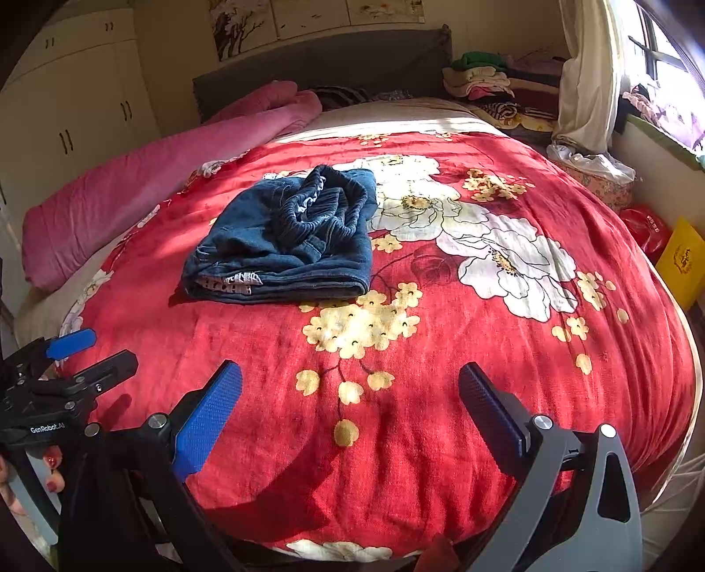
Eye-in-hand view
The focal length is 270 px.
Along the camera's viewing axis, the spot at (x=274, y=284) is 22 centimeters out.
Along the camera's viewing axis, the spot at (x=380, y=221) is 30 centimeters out.
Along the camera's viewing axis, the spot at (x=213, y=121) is 119 centimeters out.
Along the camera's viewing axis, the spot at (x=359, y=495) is 12 centimeters out.
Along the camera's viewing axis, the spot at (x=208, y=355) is 20 centimeters out.
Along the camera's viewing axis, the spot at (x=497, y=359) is 16 centimeters out.
